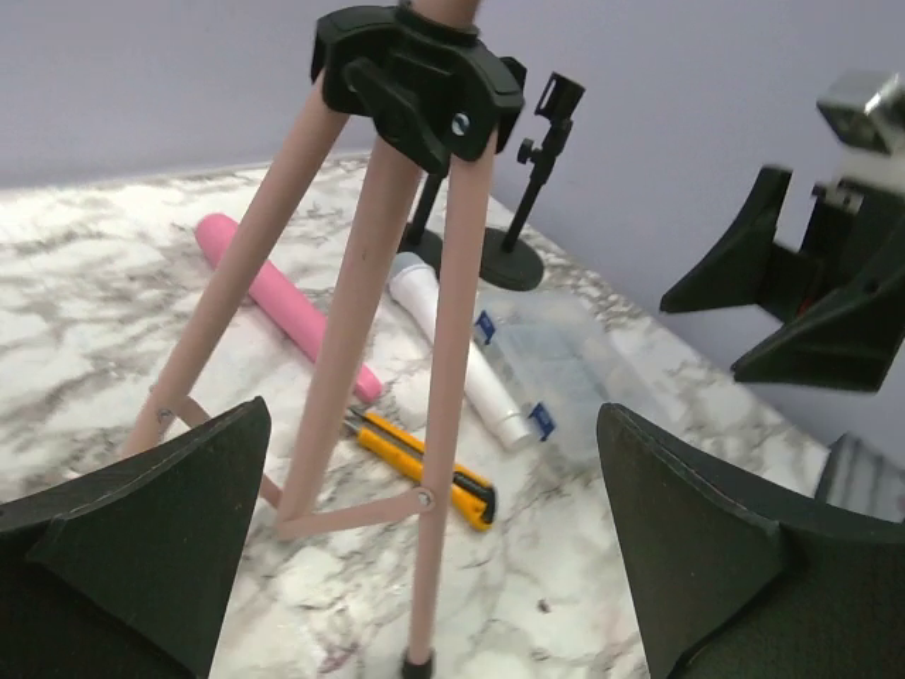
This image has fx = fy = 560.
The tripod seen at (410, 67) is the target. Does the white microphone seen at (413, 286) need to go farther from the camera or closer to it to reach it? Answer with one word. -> closer
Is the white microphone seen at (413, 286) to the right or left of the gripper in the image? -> left
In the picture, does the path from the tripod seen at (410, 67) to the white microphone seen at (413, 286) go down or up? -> down
